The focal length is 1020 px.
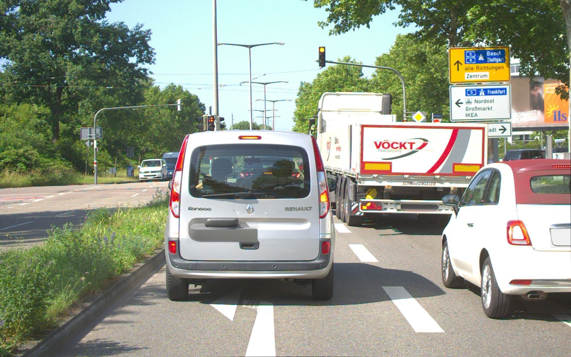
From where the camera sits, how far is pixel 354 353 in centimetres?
799

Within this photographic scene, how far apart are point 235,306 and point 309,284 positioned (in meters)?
0.79

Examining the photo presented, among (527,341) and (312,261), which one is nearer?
(527,341)

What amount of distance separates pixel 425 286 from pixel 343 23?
24205 mm

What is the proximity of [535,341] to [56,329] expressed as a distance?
395cm

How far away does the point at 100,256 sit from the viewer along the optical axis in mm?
10598

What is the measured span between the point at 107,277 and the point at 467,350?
396 cm

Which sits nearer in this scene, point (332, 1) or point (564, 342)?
point (564, 342)

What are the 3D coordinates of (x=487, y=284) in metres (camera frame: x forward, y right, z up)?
(10.16, 2.04, -1.09)

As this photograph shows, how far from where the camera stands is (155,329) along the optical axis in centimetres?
907

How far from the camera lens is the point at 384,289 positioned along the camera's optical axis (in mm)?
11740

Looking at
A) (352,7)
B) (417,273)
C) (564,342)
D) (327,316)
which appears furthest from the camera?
(352,7)

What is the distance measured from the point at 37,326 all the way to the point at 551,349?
4.23 meters

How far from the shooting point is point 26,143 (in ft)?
224

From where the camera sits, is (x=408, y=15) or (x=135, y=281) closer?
(x=135, y=281)

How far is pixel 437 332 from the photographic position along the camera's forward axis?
8886mm

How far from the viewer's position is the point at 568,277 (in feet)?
29.1

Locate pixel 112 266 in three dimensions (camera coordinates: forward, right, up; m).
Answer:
(10.24, -1.72, -0.91)

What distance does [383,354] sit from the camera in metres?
7.93

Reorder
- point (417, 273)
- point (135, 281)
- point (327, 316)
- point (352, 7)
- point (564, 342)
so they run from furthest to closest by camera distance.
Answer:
point (352, 7), point (417, 273), point (135, 281), point (327, 316), point (564, 342)

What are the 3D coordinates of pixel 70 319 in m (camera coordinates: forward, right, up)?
(8.60, -1.79, -1.21)

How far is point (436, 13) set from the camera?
119 feet

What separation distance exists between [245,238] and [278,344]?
1.97 m
